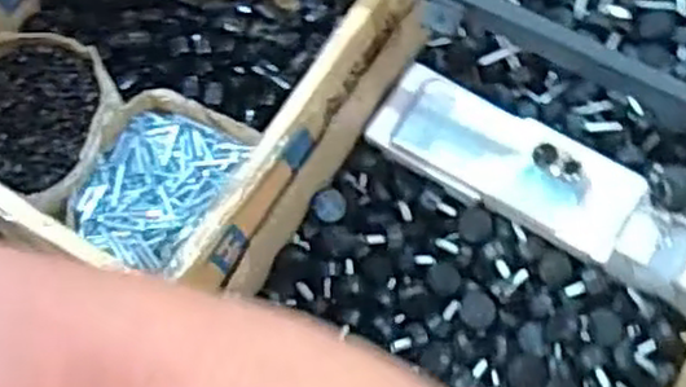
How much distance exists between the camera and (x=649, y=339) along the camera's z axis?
0.71 metres

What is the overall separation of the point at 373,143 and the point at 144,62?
238 mm

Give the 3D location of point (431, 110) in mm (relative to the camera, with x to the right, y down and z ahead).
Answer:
(78, -73, 798)

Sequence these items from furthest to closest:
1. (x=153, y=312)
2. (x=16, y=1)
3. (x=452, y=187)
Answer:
1. (x=16, y=1)
2. (x=452, y=187)
3. (x=153, y=312)

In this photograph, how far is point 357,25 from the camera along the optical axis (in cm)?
71.4

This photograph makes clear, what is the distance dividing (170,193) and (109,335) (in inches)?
17.71

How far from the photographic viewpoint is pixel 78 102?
820 millimetres

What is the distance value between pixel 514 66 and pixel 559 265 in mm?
188

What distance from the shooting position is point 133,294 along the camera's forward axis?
366 mm

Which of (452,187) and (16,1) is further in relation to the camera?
(16,1)

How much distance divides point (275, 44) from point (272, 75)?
1.34 inches

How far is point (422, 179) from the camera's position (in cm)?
78.9

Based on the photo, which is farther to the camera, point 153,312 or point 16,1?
point 16,1

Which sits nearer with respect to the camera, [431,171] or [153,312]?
[153,312]

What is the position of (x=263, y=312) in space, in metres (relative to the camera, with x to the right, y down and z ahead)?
(-0.032, 0.047, 0.375)

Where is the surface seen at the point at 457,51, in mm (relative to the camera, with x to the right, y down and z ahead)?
(107, -133, 843)

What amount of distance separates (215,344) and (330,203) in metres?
0.42

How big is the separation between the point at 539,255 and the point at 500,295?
0.05m

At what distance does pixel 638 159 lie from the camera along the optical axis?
787 millimetres

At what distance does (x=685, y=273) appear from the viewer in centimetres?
69.0

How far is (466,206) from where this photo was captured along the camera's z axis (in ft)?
2.55

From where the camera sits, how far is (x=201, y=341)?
355mm

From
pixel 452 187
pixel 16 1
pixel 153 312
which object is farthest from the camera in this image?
pixel 16 1
